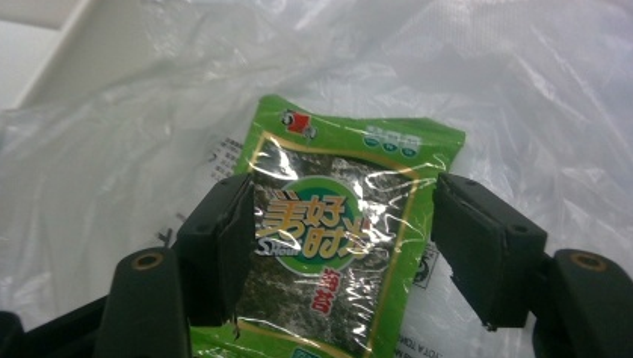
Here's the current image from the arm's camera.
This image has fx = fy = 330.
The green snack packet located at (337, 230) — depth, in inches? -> 6.4 inches
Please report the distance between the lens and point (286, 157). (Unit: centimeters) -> 17.4 centimeters
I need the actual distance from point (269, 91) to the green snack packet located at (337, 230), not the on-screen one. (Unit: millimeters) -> 97 millimeters
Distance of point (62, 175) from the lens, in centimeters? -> 11.5 centimeters
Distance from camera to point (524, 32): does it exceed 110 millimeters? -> yes
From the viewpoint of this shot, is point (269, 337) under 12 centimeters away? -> no
